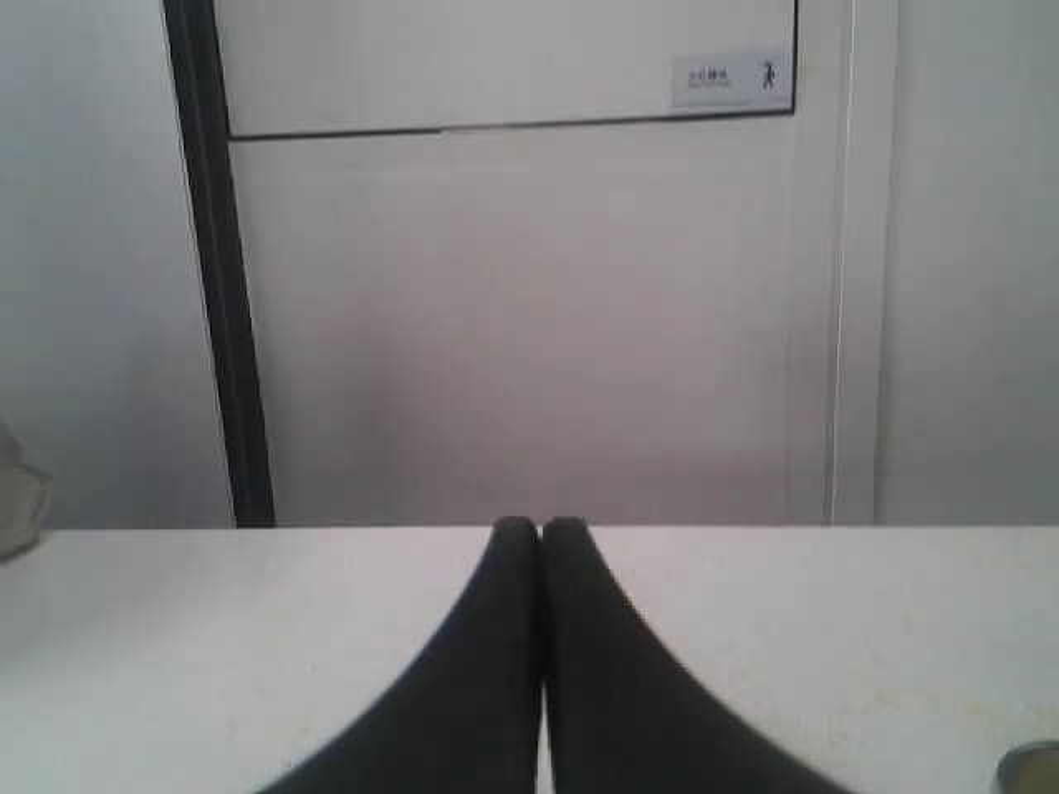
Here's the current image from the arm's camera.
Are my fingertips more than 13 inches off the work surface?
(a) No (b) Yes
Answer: a
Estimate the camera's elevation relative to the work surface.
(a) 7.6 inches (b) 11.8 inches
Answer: b
